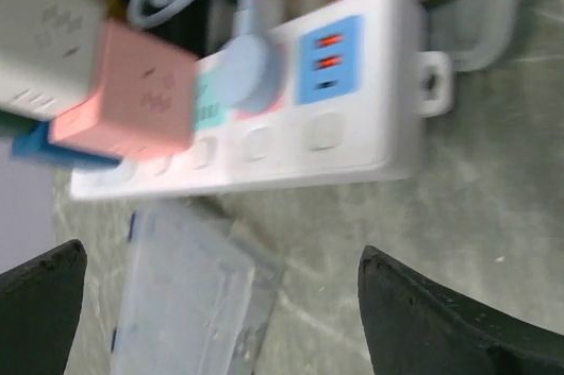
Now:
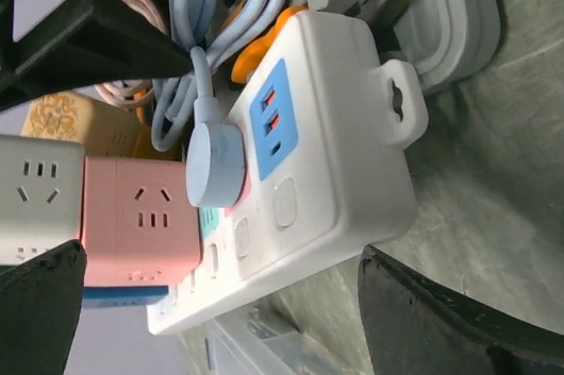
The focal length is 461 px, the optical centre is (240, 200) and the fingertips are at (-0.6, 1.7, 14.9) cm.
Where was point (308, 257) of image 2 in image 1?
[322, 177]
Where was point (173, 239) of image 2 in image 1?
[169, 122]
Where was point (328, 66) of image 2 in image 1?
[402, 40]
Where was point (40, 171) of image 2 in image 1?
[61, 22]
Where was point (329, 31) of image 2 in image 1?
[408, 11]
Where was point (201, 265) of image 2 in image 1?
[186, 152]
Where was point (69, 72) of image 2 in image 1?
out of view
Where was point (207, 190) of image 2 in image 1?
[247, 97]
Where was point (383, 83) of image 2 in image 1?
[423, 65]
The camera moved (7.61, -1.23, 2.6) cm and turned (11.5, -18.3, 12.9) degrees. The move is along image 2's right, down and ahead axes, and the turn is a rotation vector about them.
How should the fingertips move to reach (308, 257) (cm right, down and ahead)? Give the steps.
In image 1: (322, 177)
Lens distortion: small
Corrected for the turn = (322, 177) rotated by (-11.5, 18.3, -12.9) degrees = (492, 235)
Parallax in x = 492 - 308 = 184 px
Pixels from centre = 492 - 240 = 252 px
Depth = (focal length · move right - pixels from centre · move ahead) / parallax = (461 · 7.61 - 252 · 2.6) / 184 = (3508.21 - 655.2) / 184 = 2853.01 / 184 = 15.5 cm
Right of the camera = (x - centre x) · depth / focal length = (308 - 240) · 15.5 / 461 = 2.3 cm
Down from the camera = (y - centre y) · depth / focal length = (257 - 200) · 15.5 / 461 = 1.9 cm
Offset = (right, down, depth) - fingertips = (2.3, 1.9, 15.5) - (-0.6, 1.7, 14.9) = (2.9, 0.2, 0.6) cm
Between the fingers? maybe
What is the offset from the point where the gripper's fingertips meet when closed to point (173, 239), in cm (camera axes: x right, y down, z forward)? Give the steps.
In image 1: (169, 122)
Lens distortion: small
Corrected for the turn = (169, 122) rotated by (-11.5, 18.3, -12.9) degrees = (312, 216)
Parallax in x = 312 - 173 = 139 px
Pixels from centre = 312 - 240 = 72 px
Depth = (focal length · move right - pixels from centre · move ahead) / parallax = (461 · 7.61 - 72 · 2.6) / 139 = (3508.21 - 187.2) / 139 = 3321.01 / 139 = 23.9 cm
Right of the camera = (x - centre x) · depth / focal length = (173 - 240) · 23.9 / 461 = -3.5 cm
Down from the camera = (y - centre y) · depth / focal length = (239 - 200) · 23.9 / 461 = 2.0 cm
Offset = (right, down, depth) - fingertips = (-3.5, 2.0, 23.9) - (-0.6, 1.7, 14.9) = (-2.9, 0.3, 9.0) cm
Between the fingers? no
